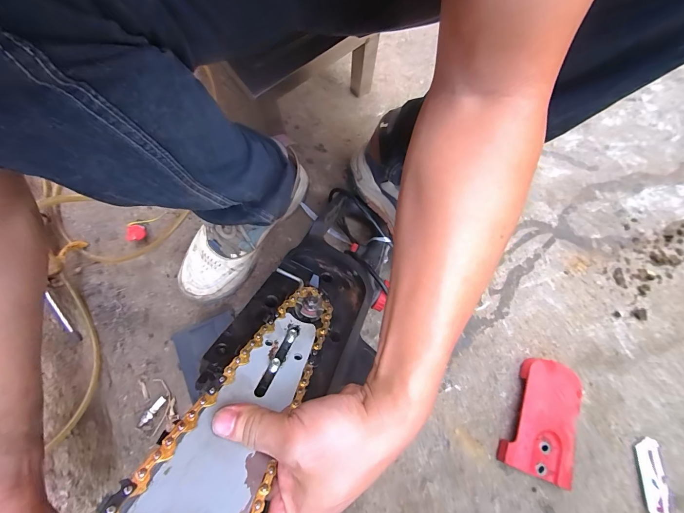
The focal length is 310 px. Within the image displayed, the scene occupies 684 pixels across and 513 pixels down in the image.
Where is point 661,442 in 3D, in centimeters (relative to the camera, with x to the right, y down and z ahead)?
(50.7, 29.5, 48.7)

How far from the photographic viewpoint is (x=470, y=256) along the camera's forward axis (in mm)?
194

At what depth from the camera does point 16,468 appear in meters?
0.16

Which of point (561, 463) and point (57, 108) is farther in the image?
point (561, 463)

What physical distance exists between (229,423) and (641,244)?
2.331 ft

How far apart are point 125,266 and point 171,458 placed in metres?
0.45

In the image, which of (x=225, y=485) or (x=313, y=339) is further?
(x=313, y=339)

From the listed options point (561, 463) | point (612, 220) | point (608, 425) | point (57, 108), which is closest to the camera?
point (57, 108)

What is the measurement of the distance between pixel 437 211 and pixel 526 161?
63 mm

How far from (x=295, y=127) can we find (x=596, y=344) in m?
0.66

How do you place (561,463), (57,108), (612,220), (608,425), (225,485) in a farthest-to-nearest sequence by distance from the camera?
(612,220) > (608,425) > (561,463) > (225,485) > (57,108)

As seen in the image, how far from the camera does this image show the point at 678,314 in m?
0.52

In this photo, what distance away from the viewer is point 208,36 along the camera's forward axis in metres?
0.26

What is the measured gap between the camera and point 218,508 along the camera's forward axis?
0.18 meters

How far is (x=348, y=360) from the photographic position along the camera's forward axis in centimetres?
31.3

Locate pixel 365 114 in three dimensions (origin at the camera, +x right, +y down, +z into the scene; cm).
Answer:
(4.6, -27.5, 59.5)

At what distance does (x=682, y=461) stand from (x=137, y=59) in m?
0.84

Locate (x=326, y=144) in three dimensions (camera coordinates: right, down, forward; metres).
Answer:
(-0.029, -0.212, 0.584)

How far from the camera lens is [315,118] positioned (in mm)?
593

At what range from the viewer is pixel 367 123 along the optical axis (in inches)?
23.19

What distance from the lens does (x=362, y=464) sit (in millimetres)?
178

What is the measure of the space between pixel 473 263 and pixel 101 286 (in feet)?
1.97

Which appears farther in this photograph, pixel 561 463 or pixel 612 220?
pixel 612 220
